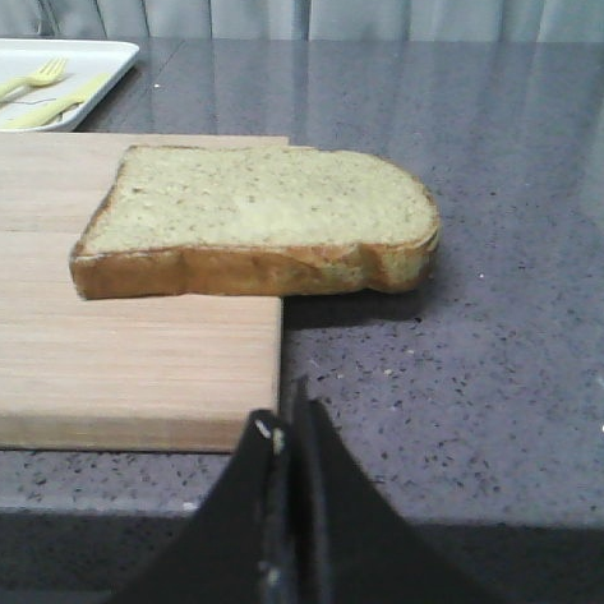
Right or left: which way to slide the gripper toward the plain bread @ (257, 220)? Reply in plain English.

From what I can see, left.

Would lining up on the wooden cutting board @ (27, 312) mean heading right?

No

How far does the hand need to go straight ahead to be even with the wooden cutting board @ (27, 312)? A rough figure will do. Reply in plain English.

The wooden cutting board @ (27, 312) is 0.11 metres ahead.

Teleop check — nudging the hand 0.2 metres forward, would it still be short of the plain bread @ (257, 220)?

No

